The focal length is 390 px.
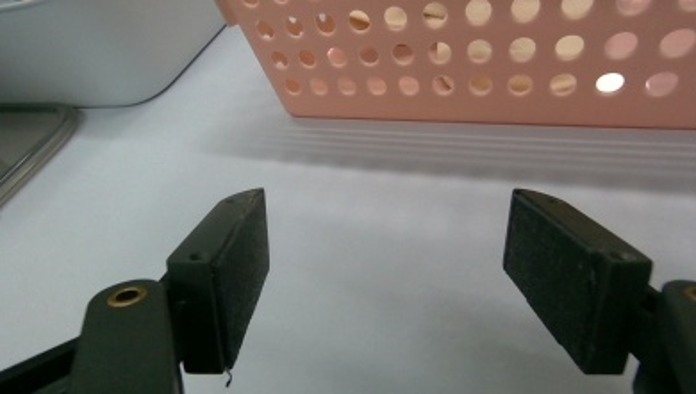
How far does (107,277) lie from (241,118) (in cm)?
10.7

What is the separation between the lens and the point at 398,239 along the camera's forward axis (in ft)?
0.477

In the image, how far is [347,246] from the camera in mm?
150

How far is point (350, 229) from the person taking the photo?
0.155m

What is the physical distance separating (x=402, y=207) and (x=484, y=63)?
0.063 meters

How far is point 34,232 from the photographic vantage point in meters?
0.208

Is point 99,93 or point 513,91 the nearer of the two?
point 513,91

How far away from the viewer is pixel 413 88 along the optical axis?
166 millimetres

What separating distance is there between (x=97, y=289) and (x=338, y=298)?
11.0 centimetres

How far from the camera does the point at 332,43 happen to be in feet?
0.529

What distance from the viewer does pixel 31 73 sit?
0.270 m

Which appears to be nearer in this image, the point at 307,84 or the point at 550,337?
the point at 550,337

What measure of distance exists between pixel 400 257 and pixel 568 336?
2.81 inches

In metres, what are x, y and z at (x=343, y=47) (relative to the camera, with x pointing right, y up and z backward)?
(-0.002, 0.063, -0.161)

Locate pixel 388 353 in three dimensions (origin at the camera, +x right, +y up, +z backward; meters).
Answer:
(0.012, -0.049, -0.120)

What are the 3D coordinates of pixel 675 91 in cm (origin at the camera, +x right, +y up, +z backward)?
(11.2, 3.6, -12.9)

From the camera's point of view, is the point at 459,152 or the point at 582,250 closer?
the point at 582,250

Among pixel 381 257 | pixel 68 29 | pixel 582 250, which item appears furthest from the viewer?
pixel 68 29

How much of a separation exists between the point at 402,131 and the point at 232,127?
10.1 cm

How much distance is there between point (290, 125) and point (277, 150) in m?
0.019

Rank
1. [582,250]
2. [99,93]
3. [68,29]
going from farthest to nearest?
[99,93] → [68,29] → [582,250]

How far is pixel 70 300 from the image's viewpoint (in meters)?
0.170

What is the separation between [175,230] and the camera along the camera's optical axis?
18.1 cm
